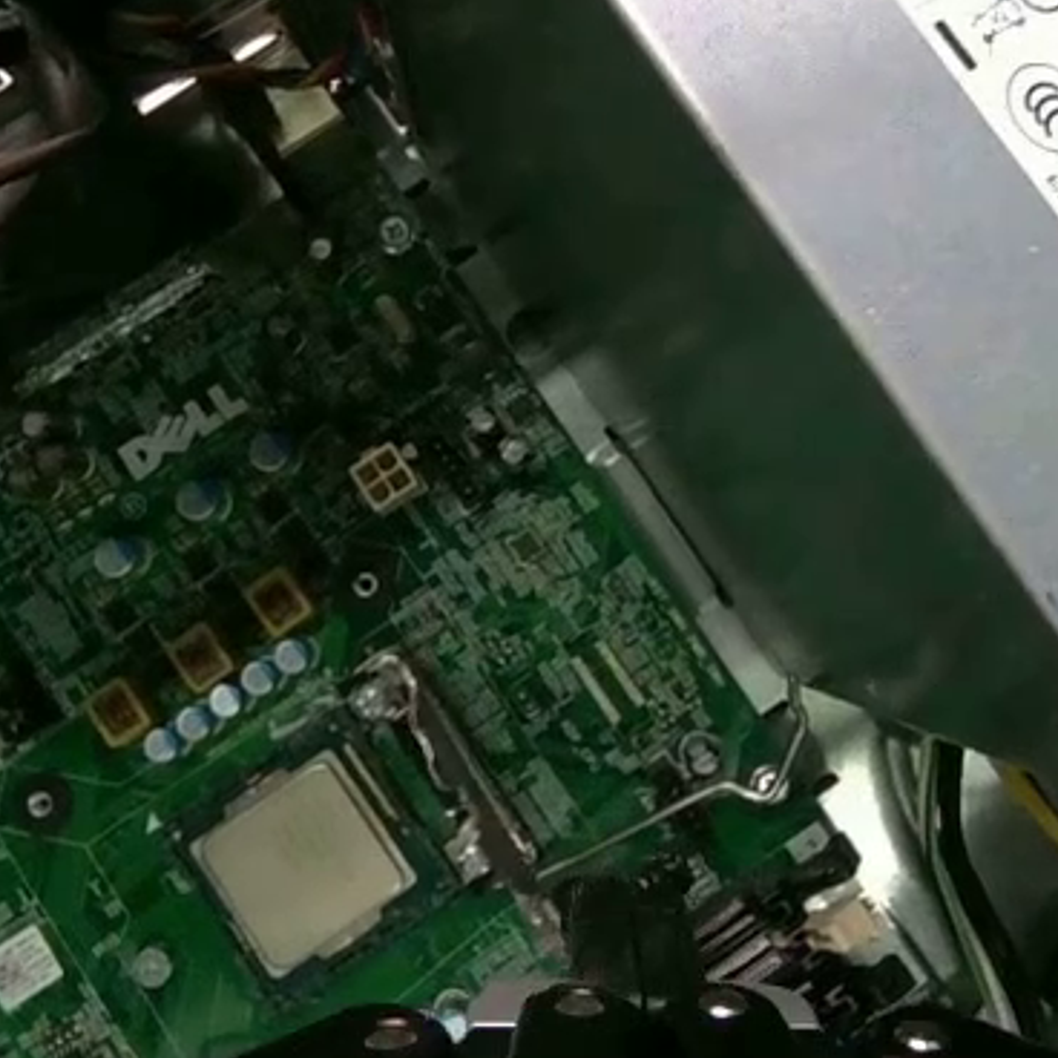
<question>Is the cpu too wide relative to a 1.8 inches gripper opening? Format: JSON</question>
<answer>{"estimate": false}</answer>
<question>To head to the green motherboard seen at (70, 631), should the cpu move down or up in the image? Format: JSON</question>
<answer>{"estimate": "up"}</answer>
<question>To reach the cpu, which way would the green motherboard seen at (70, 631) need to slide across the image, right or left? Format: JSON</question>
<answer>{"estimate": "right"}</answer>
